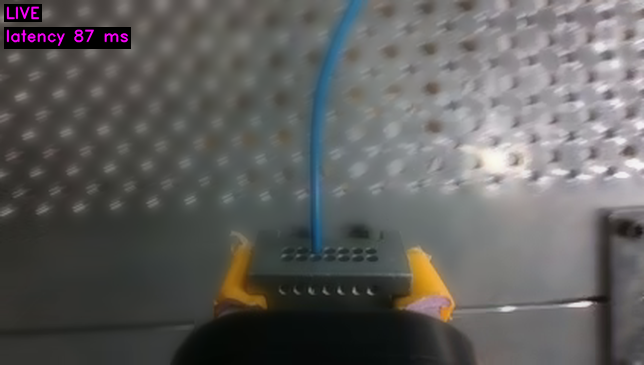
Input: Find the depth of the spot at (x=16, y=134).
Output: about 24.0 cm
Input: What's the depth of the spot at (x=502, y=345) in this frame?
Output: about 25.2 cm
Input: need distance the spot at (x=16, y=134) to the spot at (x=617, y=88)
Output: about 31.1 cm
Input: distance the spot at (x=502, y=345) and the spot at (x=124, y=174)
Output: about 22.4 cm
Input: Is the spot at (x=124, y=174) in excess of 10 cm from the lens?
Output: yes
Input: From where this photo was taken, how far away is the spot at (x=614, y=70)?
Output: about 23.2 cm
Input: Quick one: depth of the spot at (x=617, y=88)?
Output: about 23.3 cm
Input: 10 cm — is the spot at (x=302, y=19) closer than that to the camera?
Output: no
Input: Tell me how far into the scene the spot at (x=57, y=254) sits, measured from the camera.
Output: about 24.8 cm
